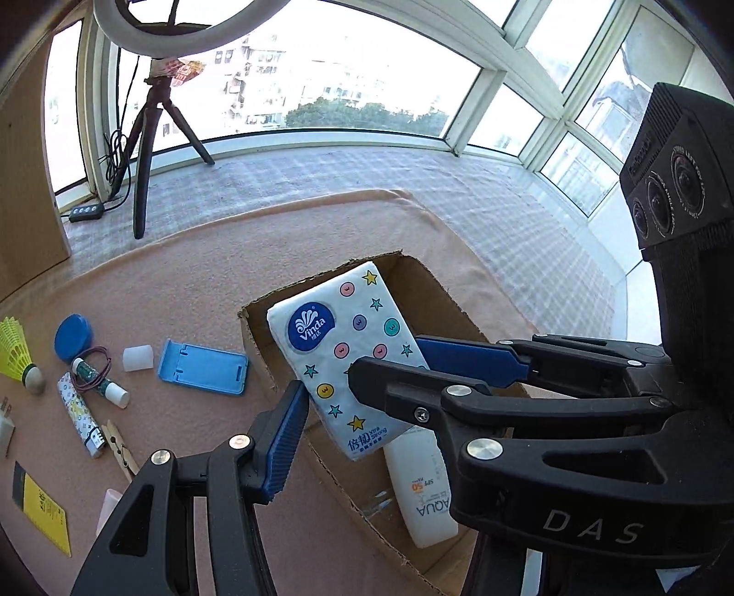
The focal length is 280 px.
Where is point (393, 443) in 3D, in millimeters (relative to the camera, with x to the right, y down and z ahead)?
(19, 98, 195)

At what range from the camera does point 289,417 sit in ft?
0.293

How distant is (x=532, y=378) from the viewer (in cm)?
10.7

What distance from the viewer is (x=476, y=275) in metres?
0.394

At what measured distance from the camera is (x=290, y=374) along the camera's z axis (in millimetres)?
223

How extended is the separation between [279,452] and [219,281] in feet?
0.759

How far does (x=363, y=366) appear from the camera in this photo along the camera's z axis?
0.103 m

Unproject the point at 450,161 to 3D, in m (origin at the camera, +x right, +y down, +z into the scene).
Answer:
(0.234, -0.431, 0.703)

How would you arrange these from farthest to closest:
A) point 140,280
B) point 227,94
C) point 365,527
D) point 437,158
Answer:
point 437,158 → point 227,94 → point 140,280 → point 365,527

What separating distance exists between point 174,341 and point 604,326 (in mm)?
797

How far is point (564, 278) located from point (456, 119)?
1.843 feet

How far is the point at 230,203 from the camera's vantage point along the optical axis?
328 mm

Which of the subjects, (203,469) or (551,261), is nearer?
(203,469)

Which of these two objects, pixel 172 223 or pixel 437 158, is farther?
pixel 437 158

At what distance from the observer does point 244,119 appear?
1.266ft

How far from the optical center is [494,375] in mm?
112

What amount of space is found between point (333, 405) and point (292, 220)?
0.290 metres

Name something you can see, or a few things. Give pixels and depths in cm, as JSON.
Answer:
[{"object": "pink blanket", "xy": [184, 275], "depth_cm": 24.5}, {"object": "blue phone stand", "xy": [202, 367], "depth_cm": 20.2}]
